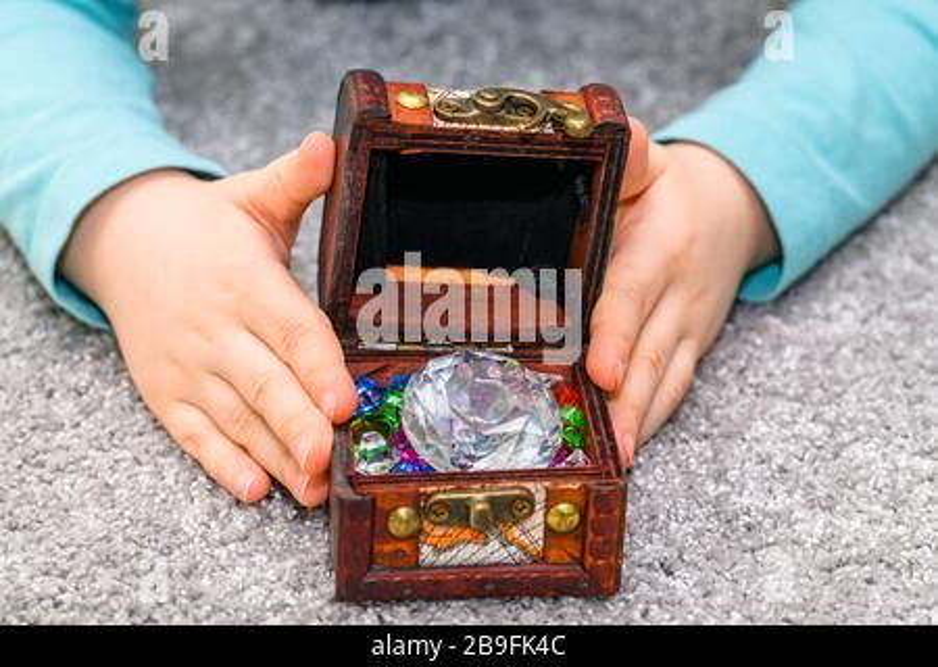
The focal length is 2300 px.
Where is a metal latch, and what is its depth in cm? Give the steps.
Location: (480, 507)
Opposite edges: (424, 511), (532, 505)
Size in pixels = √((532 - 424)² + (511 - 505)²) = 108 px
Actual size ≈ 3.1 cm
Distance from the camera = focal length · actual size / size in pixels = 2300 · 3.1 / 108 = 66.0 cm
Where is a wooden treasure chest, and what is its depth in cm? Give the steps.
Location: (474, 338)
Opposite edges: (470, 92), (478, 593)
Size in pixels = √((478 - 470)² + (593 - 92)²) = 501 px
Actual size ≈ 15.4 cm
Distance from the camera = focal length · actual size / size in pixels = 2300 · 15.4 / 501 = 70.7 cm
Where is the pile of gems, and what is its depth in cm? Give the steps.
Location: (467, 420)
Opposite edges: (351, 424), (584, 415)
Size in pixels = √((584 - 351)² + (424 - 415)²) = 233 px
Actual size ≈ 7.2 cm
Distance from the camera = focal length · actual size / size in pixels = 2300 · 7.2 / 233 = 71.1 cm
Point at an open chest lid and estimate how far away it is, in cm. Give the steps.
Location: (467, 213)
Opposite edges: (319, 267), (626, 155)
Size in pixels = √((626 - 319)² + (267 - 155)²) = 327 px
Actual size ≈ 10.4 cm
Distance from the camera = focal length · actual size / size in pixels = 2300 · 10.4 / 327 = 73.1 cm
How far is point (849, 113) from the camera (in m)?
0.88
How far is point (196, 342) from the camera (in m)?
0.75
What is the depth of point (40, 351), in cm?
80.4
